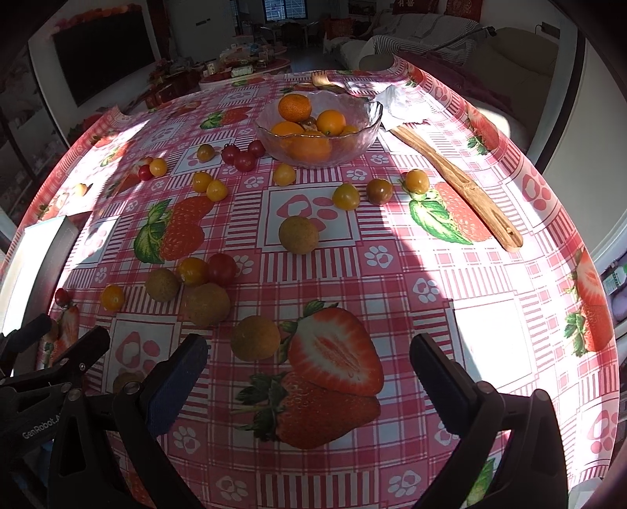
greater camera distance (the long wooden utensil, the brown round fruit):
the long wooden utensil
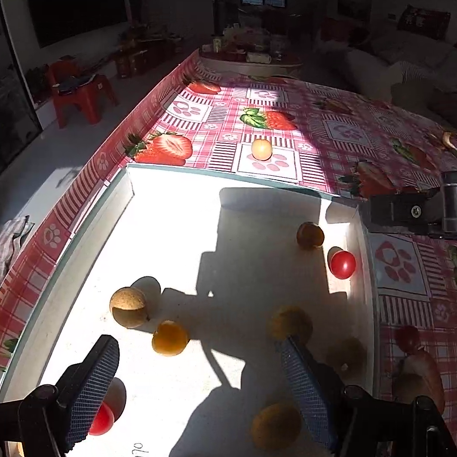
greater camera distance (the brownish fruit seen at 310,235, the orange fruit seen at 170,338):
the brownish fruit
